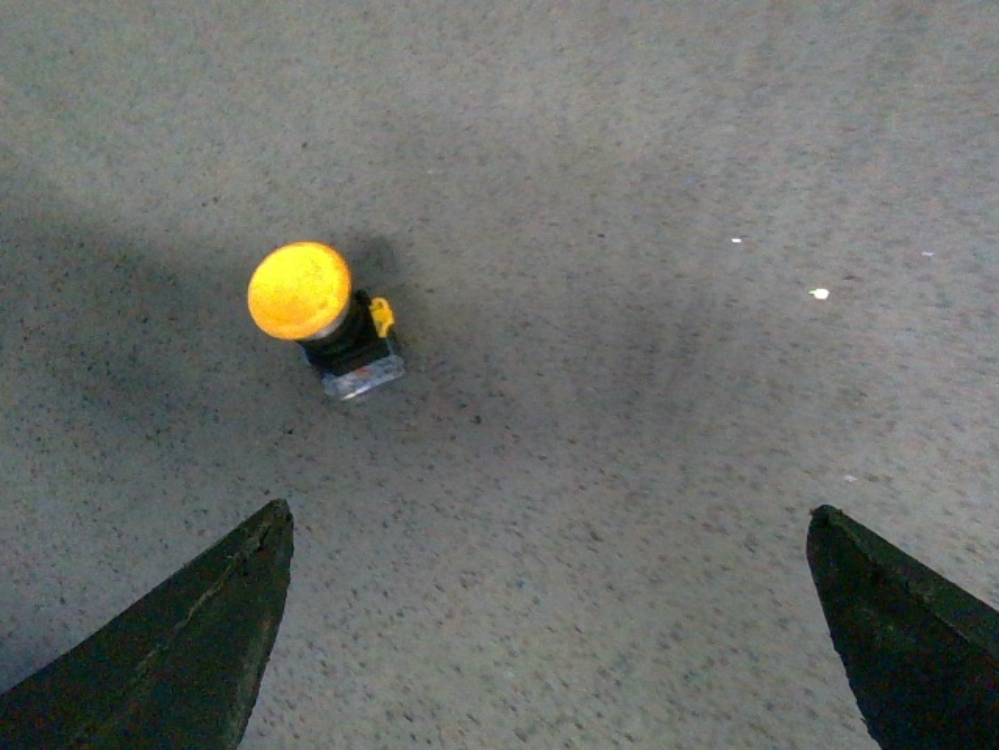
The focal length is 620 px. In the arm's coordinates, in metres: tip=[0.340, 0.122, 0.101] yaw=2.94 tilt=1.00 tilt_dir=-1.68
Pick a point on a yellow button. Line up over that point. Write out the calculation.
Yellow button: pixel (300, 288)
Where the gripper would land: (574, 621)
Offset right in the picture ≈ -0.091 m
Offset up in the picture ≈ 0.103 m
Picture right, in the arm's axes = (cos(yaw), sin(yaw)) = (cos(2.94), sin(2.94)) = (-0.980, 0.200)
Picture up, in the arm's axes = (-sin(yaw), cos(yaw)) = (-0.200, -0.980)
Move = offset right × picture right + offset up × picture up = -0.091 × (-0.980, 0.200) + 0.103 × (-0.200, -0.980) = (0.069, -0.119) m
New position = tip + move = (0.340, 0.122) + (0.069, -0.119) = (0.409, 0.003) m
Distance to move = √(0.069² + (-0.119)²) = 0.138 m
Already lined up (within 0.02 m)? 0.138 ≥ 0.02, so no
